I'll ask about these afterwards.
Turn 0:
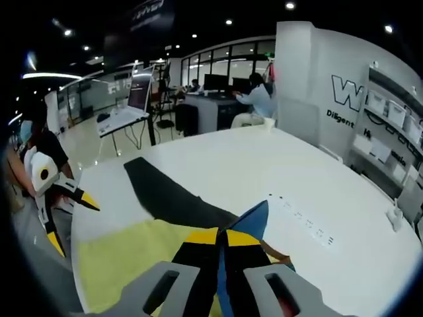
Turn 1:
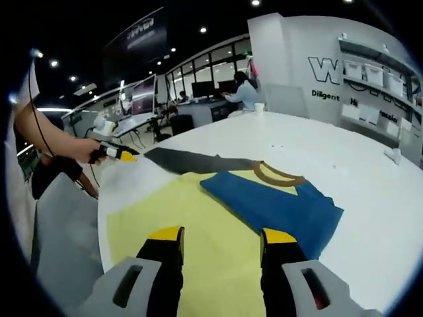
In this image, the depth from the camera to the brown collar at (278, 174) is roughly 326 millimeters.
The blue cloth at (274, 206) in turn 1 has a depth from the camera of 242 millimeters.
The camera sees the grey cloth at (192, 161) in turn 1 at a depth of 434 millimeters.
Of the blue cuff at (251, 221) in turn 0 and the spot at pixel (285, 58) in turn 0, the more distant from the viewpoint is the spot at pixel (285, 58) in turn 0.
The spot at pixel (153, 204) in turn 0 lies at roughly 322 millimeters from the camera.
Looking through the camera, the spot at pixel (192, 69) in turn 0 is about 4932 millimeters away.
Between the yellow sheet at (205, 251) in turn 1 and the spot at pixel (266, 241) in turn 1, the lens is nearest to the spot at pixel (266, 241) in turn 1.
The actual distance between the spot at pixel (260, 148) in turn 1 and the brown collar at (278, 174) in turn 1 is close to 158 millimeters.
